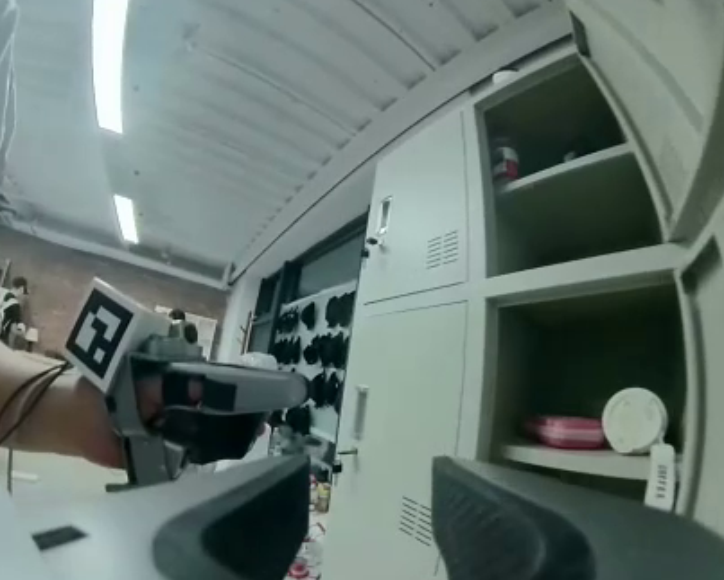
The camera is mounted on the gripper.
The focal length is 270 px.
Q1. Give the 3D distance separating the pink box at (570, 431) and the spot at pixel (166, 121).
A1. 284 cm

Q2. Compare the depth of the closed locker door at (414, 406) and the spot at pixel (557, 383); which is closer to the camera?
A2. the closed locker door at (414, 406)

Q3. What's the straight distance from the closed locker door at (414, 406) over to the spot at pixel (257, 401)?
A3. 30 cm

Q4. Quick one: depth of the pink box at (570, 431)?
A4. 29 cm

